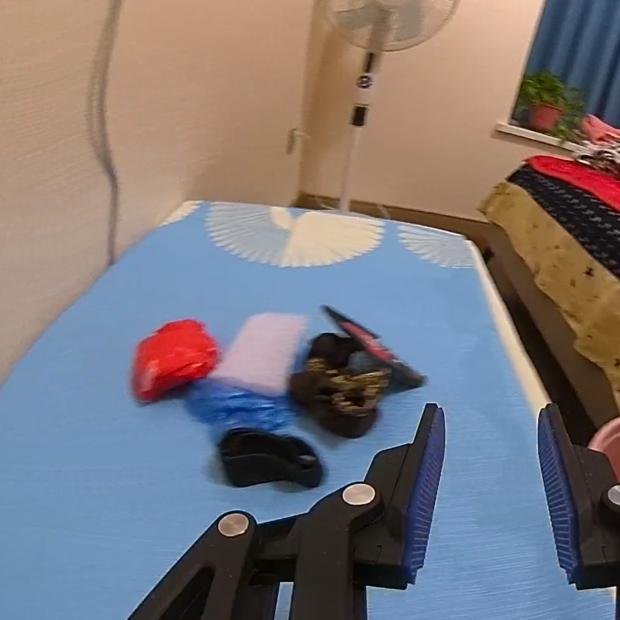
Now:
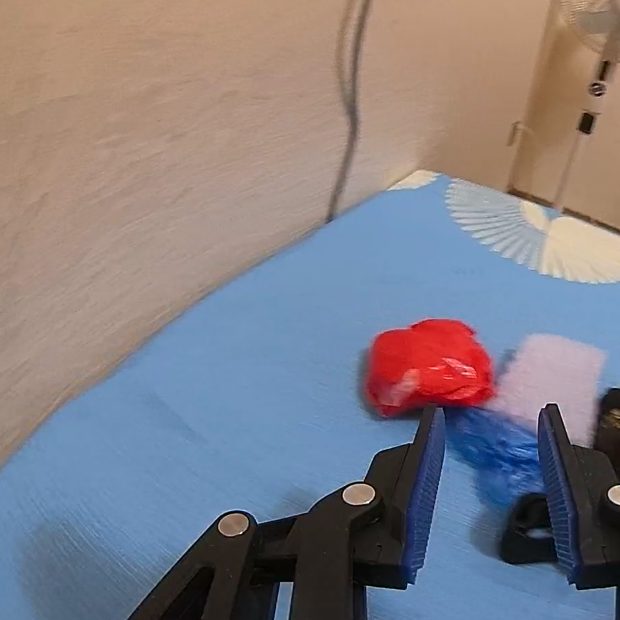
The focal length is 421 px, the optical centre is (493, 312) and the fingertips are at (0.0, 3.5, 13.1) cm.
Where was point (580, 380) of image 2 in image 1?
[283, 343]
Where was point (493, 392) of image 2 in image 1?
[215, 364]
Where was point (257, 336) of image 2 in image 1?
[64, 367]
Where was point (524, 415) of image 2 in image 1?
[236, 377]
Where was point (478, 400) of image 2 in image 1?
[201, 372]
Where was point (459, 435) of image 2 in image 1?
[192, 401]
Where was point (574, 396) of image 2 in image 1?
[275, 356]
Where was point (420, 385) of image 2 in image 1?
[159, 370]
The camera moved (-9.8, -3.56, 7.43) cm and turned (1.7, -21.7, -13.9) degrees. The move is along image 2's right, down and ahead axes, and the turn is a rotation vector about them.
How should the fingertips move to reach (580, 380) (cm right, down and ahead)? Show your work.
Same point in image 1: (283, 343)
Lens distortion: too large to triangulate
Depth ≈ 25.6 cm
Right of the camera ≈ 5.4 cm
Down from the camera ≈ 4.3 cm
Offset = (right, down, depth) − fingertips = (5.4, 4.3, 25.6) − (0.0, 3.5, 13.1) = (5.4, 0.8, 12.5) cm
Between the fingers? no
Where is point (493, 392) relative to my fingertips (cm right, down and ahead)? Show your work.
Same point in image 1: (215, 364)
Lens distortion: too large to triangulate
Depth ≈ 23.6 cm
Right of the camera = (x − centre x) × depth ÷ focal length = (493 − 493) × 23.6 ÷ 421 = 0.0 cm
Down from the camera = (y − centre y) × depth ÷ focal length = (392 − 312) × 23.6 ÷ 421 = 4.5 cm
Offset = (right, down, depth) − fingertips = (0.0, 4.5, 23.6) − (0.0, 3.5, 13.1) = (0.0, 1.0, 10.5) cm
Between the fingers? no
